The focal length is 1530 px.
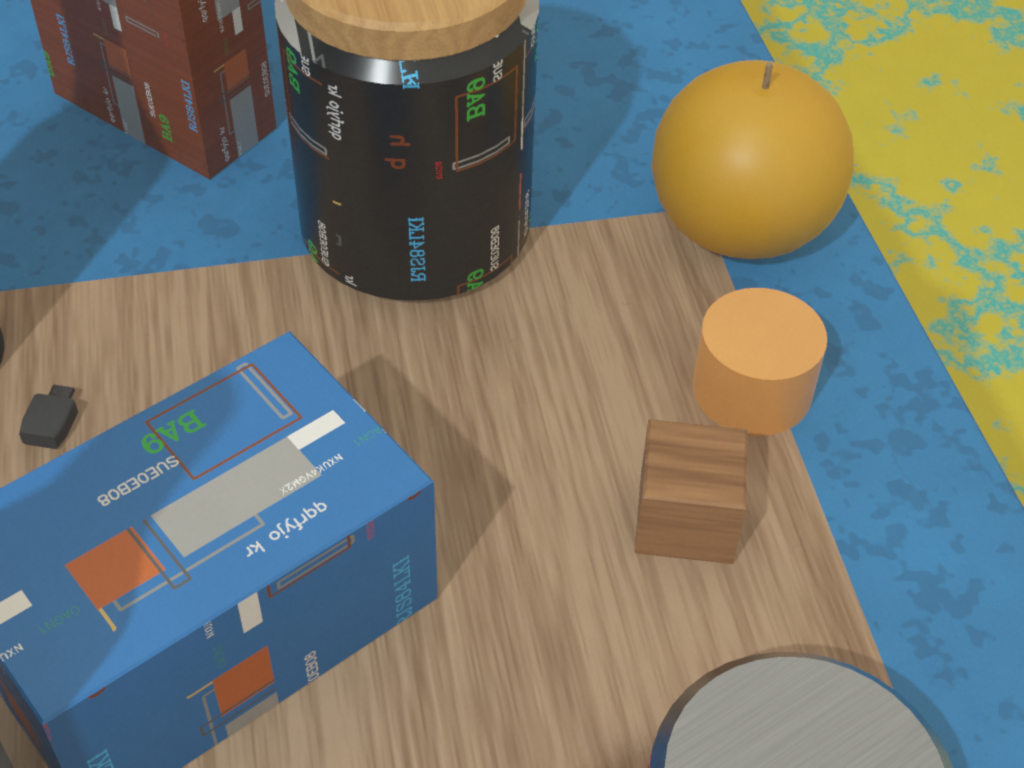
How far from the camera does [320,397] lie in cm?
46.0

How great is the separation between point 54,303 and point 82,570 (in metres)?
0.180

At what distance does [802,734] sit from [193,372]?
0.832 ft

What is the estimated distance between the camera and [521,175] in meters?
0.552

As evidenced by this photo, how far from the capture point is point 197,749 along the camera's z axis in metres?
0.448

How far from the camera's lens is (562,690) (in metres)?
0.469

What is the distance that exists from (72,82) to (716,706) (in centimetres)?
38.2

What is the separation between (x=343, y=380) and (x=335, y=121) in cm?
9.5

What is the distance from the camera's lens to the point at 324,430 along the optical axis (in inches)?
17.78

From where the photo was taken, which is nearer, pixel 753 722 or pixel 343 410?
pixel 753 722

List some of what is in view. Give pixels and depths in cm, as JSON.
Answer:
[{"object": "cube", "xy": [692, 491], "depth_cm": 47.9}, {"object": "cylinder", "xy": [758, 360], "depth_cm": 51.8}]

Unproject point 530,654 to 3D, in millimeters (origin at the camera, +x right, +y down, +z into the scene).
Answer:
(6, 84, 477)

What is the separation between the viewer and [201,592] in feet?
1.360

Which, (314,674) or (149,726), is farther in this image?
(314,674)

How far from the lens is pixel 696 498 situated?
47.7 cm

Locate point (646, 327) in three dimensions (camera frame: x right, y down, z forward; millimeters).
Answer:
(50, -21, 568)

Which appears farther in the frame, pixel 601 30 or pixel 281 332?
pixel 601 30

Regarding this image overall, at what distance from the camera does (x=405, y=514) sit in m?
0.442
